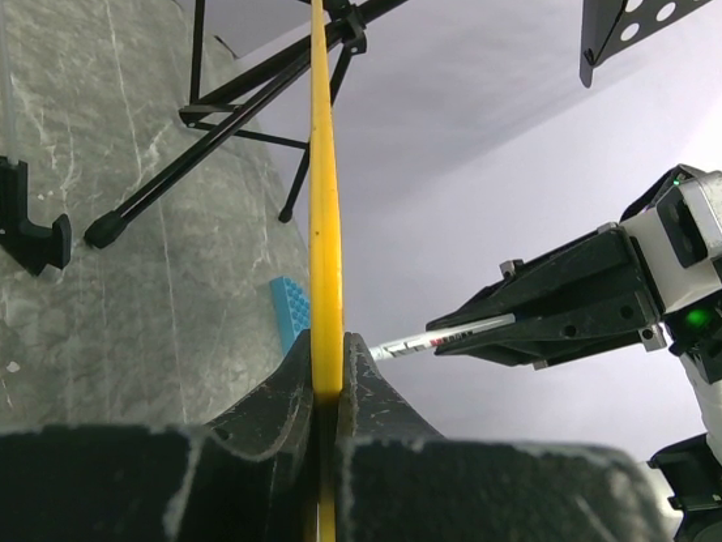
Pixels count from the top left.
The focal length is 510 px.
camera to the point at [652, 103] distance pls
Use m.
0.784m, roughly.
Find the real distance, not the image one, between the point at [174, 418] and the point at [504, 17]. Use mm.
About 776mm apart.
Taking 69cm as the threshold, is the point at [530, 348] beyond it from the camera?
no
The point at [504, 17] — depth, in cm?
It's 82.2cm away.
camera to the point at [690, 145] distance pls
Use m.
Estimated at 0.774m.
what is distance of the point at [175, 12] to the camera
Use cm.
Close to 69.6cm.
